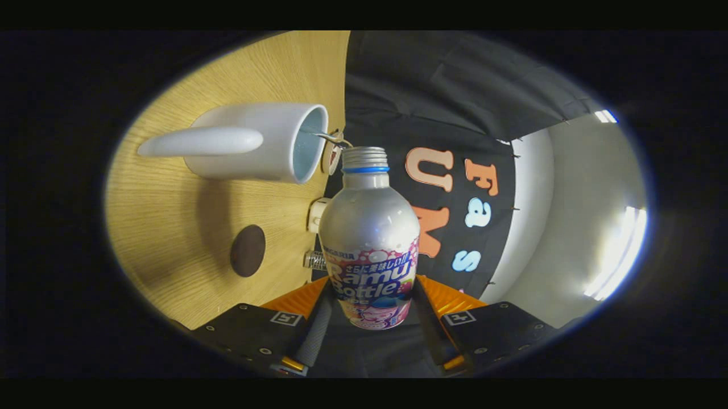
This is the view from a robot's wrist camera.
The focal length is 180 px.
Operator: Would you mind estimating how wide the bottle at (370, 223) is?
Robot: ~5.7cm
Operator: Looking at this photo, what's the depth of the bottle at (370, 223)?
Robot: ~9.1cm
